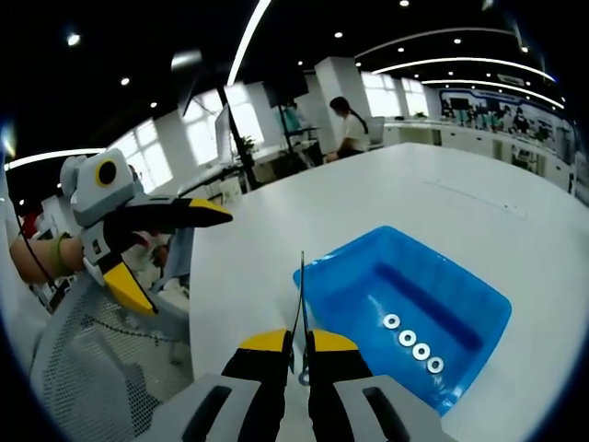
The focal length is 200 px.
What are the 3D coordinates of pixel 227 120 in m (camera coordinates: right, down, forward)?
(-0.261, -0.435, 0.605)

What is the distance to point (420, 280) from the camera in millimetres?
168

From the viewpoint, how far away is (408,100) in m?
4.245

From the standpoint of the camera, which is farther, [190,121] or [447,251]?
[190,121]

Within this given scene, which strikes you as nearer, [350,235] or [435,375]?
[435,375]

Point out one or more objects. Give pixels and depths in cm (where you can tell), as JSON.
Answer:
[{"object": "mesh chair", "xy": [111, 359]}, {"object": "container", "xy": [405, 309], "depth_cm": 16.2}, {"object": "thin tweezers", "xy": [302, 299]}]

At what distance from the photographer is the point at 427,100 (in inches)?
168.01

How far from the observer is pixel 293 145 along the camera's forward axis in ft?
6.773

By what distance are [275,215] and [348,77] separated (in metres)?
4.048

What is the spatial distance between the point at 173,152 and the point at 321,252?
439.5cm

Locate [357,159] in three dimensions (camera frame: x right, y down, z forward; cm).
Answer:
(25.0, -31.6, 73.8)

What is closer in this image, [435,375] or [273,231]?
[435,375]

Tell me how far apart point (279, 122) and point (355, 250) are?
75.98 inches

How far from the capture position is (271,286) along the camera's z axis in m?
0.249

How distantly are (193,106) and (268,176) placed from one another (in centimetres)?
259.7

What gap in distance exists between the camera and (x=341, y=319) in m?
0.177

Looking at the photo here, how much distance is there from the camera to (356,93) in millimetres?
3043

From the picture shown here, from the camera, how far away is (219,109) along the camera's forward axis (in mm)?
3300
